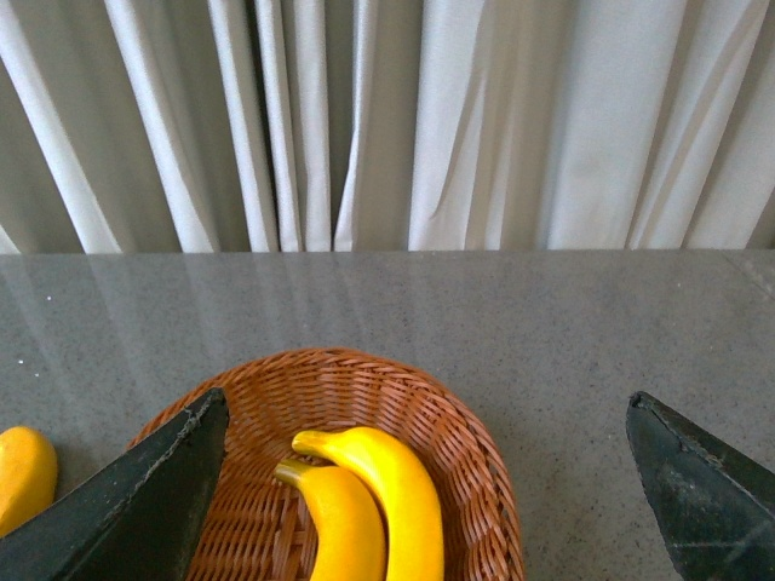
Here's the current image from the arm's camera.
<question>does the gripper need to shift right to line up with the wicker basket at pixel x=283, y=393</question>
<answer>No</answer>
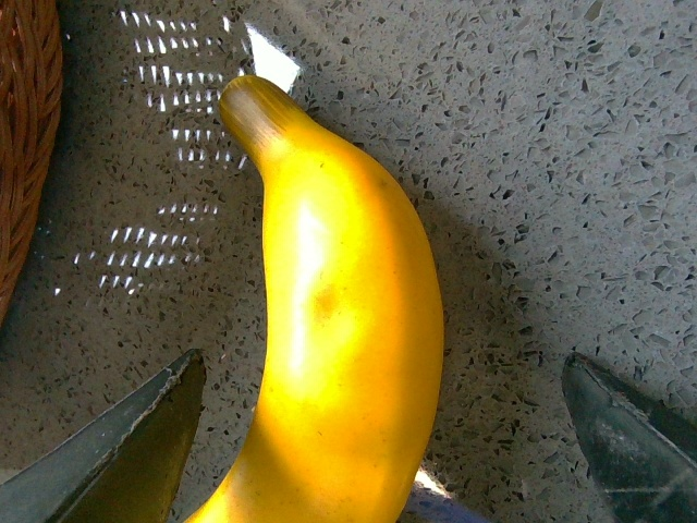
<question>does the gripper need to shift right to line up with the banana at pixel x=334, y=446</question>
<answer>No</answer>
